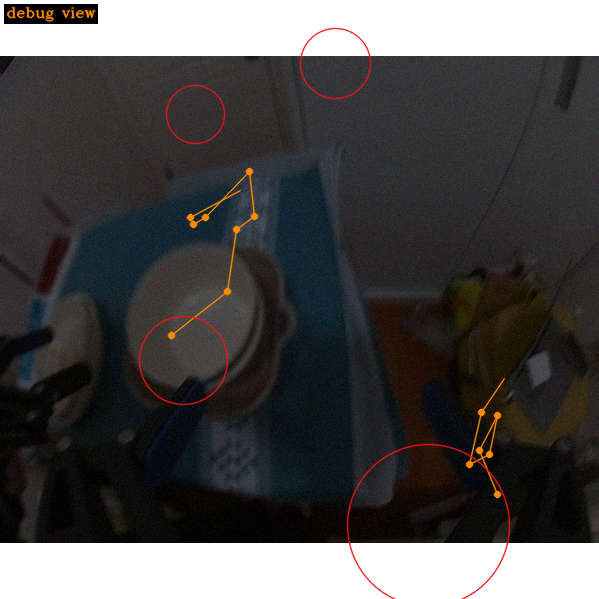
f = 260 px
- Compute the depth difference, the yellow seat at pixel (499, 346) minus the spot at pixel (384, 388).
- Around 31.1 cm.
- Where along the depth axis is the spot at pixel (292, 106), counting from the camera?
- Around 38.2 cm.
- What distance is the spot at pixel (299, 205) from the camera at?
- Around 32.7 cm.
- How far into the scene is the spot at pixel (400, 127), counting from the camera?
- Around 40.1 cm.
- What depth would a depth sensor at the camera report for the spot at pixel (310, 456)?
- Around 19.9 cm.
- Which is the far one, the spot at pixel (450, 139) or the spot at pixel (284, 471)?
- The spot at pixel (450, 139).
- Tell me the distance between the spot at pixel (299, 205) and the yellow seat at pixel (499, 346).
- Around 60.0 cm.
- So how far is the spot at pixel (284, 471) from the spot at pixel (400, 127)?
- Around 57.4 cm.
